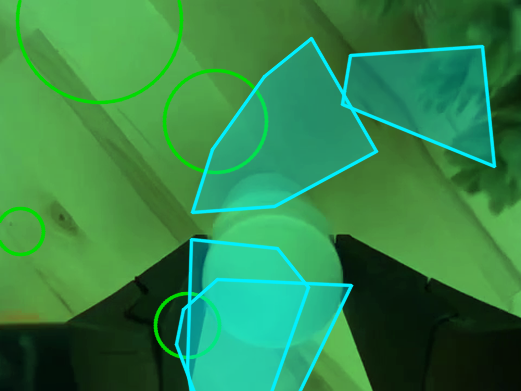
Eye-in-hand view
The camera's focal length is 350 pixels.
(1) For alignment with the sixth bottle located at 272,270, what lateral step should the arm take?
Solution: Left: 0.3 centimetres
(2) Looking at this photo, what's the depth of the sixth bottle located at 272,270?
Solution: Roughly 9.4 centimetres
